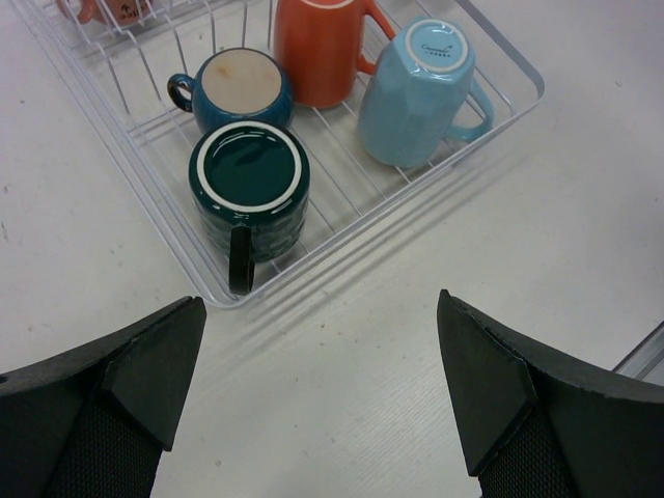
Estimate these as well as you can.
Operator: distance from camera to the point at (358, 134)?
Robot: Approx. 38.7 centimetres
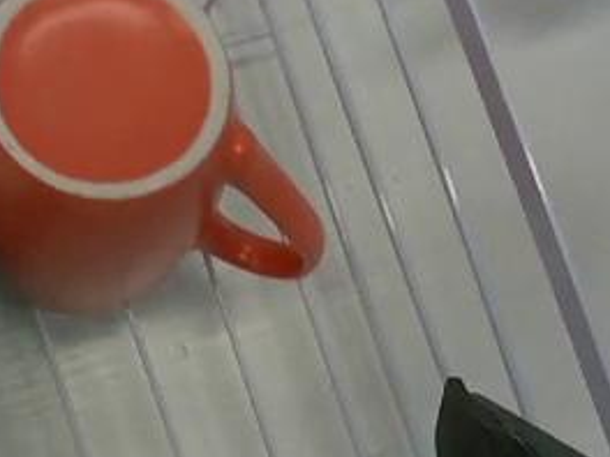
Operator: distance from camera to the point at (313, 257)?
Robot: Approx. 26.2 centimetres
